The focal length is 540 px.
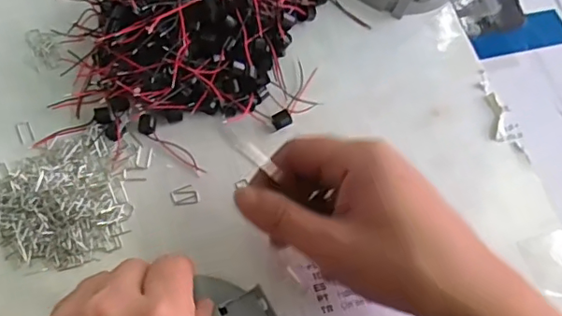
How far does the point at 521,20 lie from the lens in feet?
1.510

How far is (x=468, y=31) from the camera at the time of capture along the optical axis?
450mm

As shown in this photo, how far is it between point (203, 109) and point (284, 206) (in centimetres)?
11.7

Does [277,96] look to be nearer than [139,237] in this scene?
No

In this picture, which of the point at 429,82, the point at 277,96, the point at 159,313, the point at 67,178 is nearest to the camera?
the point at 159,313

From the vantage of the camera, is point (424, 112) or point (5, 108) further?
point (424, 112)

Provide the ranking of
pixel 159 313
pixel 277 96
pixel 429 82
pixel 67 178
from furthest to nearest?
pixel 429 82
pixel 277 96
pixel 67 178
pixel 159 313

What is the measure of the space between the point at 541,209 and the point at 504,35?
0.448 feet

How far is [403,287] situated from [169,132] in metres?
0.184

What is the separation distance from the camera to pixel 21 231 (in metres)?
0.305

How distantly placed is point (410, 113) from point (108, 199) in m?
0.218

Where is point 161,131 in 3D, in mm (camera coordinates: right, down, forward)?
(-81, -18, 362)

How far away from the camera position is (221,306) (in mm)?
307

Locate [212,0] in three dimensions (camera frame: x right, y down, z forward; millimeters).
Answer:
(-46, -104, 366)

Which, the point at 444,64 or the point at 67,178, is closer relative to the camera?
the point at 67,178

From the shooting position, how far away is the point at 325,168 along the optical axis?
29.0 centimetres

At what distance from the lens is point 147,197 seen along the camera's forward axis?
34.2 centimetres

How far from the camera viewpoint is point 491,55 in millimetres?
441

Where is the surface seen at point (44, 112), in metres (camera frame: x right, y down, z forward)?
(-0.159, -0.031, 0.350)

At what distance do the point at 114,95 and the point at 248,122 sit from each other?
9.2 cm

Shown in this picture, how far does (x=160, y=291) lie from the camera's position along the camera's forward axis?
22.0 centimetres

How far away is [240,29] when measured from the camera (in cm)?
37.0

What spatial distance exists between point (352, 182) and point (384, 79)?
161 mm
